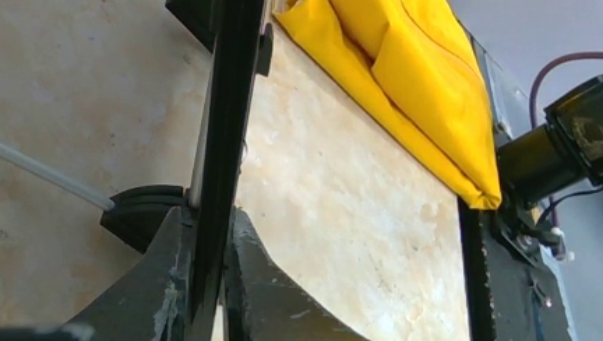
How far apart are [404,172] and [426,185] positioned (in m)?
0.028

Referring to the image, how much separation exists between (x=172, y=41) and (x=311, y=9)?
136mm

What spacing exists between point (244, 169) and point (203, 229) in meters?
0.218

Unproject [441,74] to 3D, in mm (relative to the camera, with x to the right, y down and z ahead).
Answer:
(110, -77, 502)

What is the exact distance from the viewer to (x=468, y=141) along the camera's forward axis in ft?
1.682

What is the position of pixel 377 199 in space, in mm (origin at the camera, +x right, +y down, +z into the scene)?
(50, 19, 427)

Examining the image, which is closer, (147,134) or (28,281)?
(28,281)

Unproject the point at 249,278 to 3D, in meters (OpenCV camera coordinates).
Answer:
(-0.009, 0.019, 0.107)

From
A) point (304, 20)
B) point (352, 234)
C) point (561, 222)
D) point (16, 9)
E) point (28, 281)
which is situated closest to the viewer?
point (28, 281)

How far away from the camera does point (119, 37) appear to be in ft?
0.973

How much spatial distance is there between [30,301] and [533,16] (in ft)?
2.616

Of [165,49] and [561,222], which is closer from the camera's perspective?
[165,49]

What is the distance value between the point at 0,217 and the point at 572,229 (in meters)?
0.678

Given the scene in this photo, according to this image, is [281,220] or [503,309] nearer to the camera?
[281,220]

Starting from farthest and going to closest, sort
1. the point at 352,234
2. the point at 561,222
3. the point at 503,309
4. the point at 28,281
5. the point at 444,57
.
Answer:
the point at 561,222 > the point at 444,57 > the point at 503,309 > the point at 352,234 > the point at 28,281

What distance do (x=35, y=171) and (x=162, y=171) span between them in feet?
0.222

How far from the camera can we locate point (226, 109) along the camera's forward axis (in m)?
0.092

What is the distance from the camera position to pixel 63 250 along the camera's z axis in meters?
0.213

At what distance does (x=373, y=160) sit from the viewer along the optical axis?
45.2cm

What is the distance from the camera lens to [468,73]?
59.2 centimetres

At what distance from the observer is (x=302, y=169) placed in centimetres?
37.0

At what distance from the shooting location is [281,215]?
0.330 meters

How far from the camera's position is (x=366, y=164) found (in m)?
0.441
